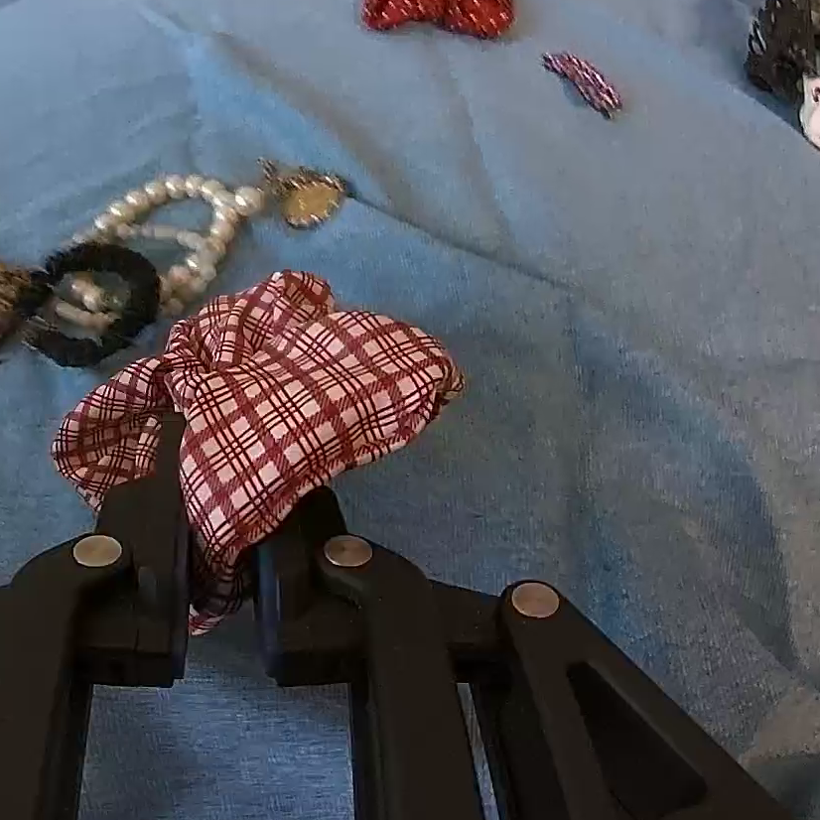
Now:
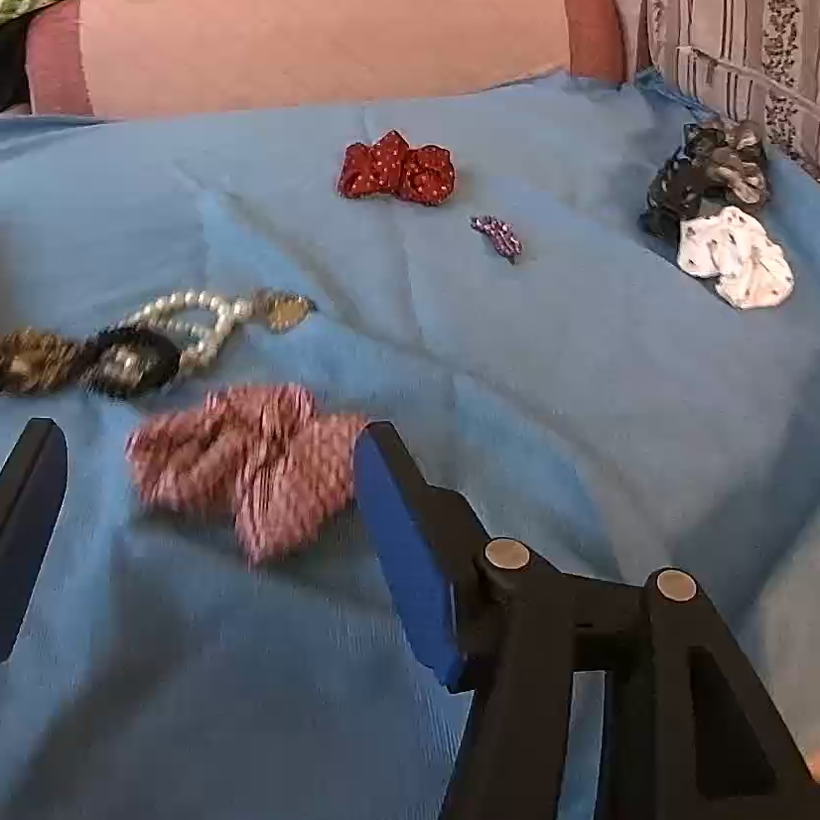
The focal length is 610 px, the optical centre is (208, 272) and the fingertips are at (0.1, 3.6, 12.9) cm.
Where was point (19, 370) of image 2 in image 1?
out of view
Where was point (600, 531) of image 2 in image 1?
[771, 549]
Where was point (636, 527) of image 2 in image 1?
[810, 540]
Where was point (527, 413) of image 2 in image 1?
[670, 362]
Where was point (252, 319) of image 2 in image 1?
[263, 213]
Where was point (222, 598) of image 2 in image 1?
[237, 715]
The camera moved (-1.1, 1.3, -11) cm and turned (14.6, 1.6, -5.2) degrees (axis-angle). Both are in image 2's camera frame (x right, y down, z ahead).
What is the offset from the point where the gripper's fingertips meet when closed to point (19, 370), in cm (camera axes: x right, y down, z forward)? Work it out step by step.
In image 1: out of view, so can't triangulate
Estimated depth ≈ 31.5 cm
Right of the camera ≈ -10.2 cm
Down from the camera ≈ 5.3 cm
Offset = (right, down, depth) − fingertips = (-10.2, 5.3, 31.5) − (0.1, 3.6, 12.9) = (-10.3, 1.7, 18.6) cm
Between the fingers? no
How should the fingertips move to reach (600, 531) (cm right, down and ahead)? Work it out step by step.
In image 1: (771, 549)
Lens distortion: too large to triangulate
Estimated depth ≈ 18.2 cm
Right of the camera ≈ 14.9 cm
Down from the camera ≈ 9.9 cm
Offset = (right, down, depth) − fingertips = (14.9, 9.9, 18.2) − (0.1, 3.6, 12.9) = (14.8, 6.3, 5.3) cm
Between the fingers? no
